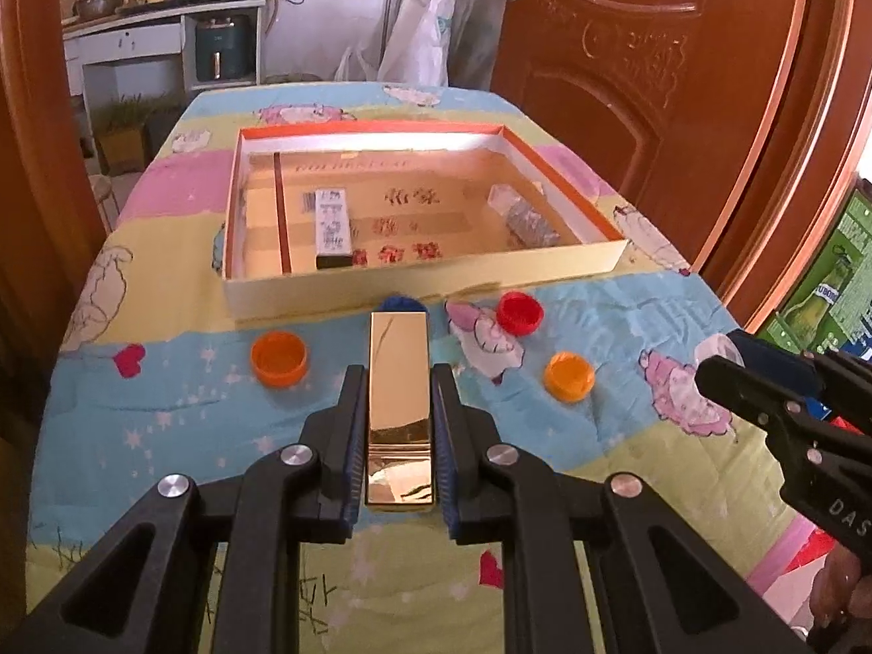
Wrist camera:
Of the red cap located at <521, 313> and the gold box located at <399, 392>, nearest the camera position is the gold box.
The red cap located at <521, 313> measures 31 millimeters across.
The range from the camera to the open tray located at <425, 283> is 254 millimeters.
